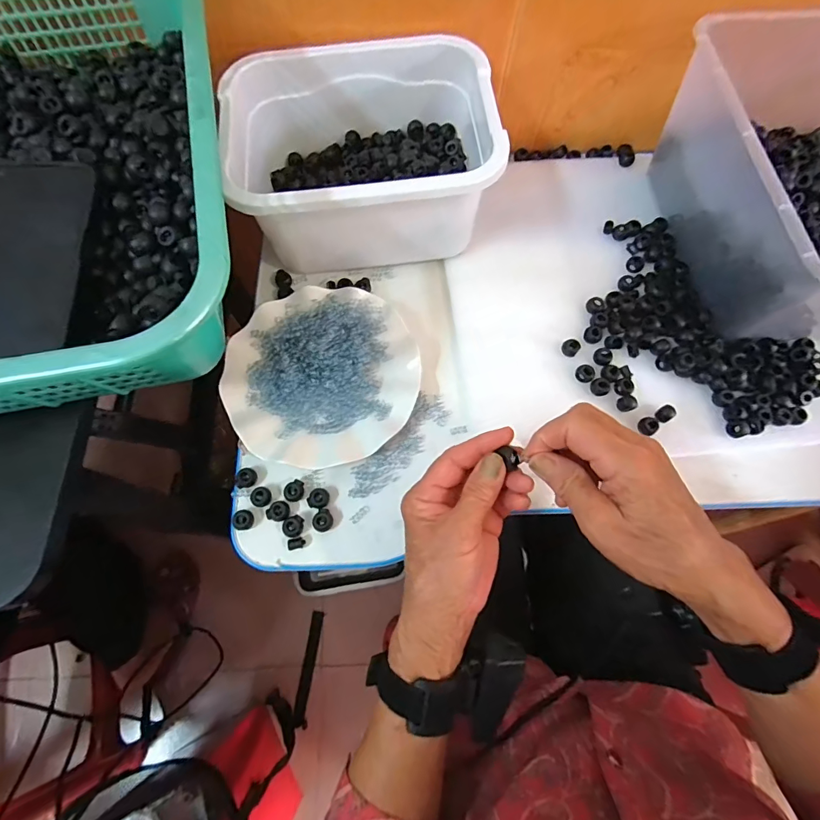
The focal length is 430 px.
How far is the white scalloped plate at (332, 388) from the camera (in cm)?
40.9
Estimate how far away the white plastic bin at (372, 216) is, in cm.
43.1
